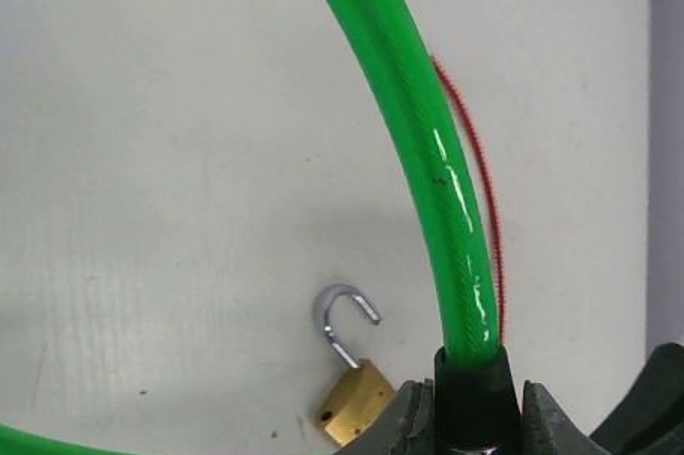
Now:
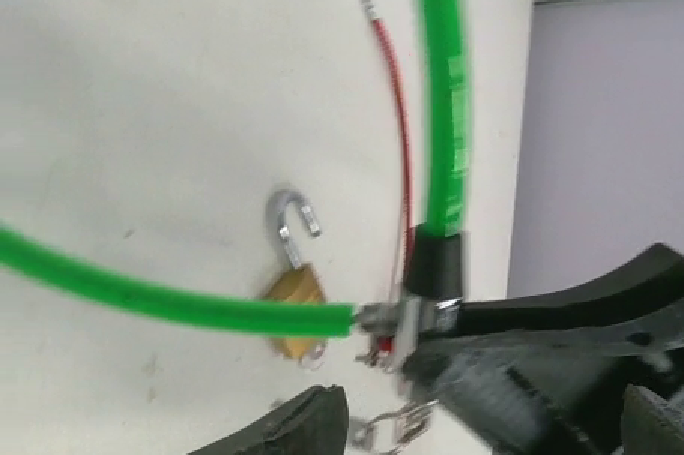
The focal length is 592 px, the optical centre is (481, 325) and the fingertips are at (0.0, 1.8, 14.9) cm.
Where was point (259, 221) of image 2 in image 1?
[302, 329]
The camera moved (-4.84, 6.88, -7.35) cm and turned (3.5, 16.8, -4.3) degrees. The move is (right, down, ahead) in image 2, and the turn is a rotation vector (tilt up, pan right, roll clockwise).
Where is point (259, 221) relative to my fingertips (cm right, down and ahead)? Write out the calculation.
In image 1: (302, 329)
Lens distortion: small
With the camera's turn undone = (302, 329) rotated by (-3.5, -16.8, 4.3) degrees = (86, 346)
Shift in x = 86 - 259 = -173 px
Pixels from centre = 86 - 481 = -395 px
Depth = (focal length * move right - pixels from centre * move ahead) / shift = (592 * (-4.84) - (-395) * (-7.35)) / (-173) = (-2865.28 - 2903.25) / (-173) = -5768.53 / (-173) = 33.3 cm
Right of the camera = (x - centre x) * depth / focal length = (259 - 481) * 33.3 / 592 = -12.5 cm
Down from the camera = (y - centre y) * depth / focal length = (221 - 325) * 33.3 / 592 = -5.8 cm
From the fingertips = (right, down, depth) - fingertips = (-12.5, -5.8, 33.3) - (0.0, 1.8, 14.9) = (-12.5, -7.6, 18.4) cm
Between the fingers? no
